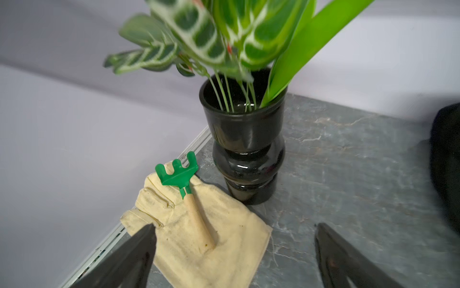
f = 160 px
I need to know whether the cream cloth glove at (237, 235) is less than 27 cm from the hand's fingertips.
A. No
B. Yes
B.
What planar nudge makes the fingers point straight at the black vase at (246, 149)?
right by 1.6 cm and up by 0.1 cm
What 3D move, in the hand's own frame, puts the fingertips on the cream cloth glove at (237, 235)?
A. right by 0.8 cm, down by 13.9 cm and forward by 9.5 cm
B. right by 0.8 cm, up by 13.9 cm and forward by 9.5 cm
A.
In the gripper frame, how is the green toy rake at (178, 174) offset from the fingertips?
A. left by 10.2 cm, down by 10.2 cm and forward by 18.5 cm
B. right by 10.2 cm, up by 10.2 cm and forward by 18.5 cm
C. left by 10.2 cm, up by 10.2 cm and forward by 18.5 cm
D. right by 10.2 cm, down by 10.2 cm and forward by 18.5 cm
A.
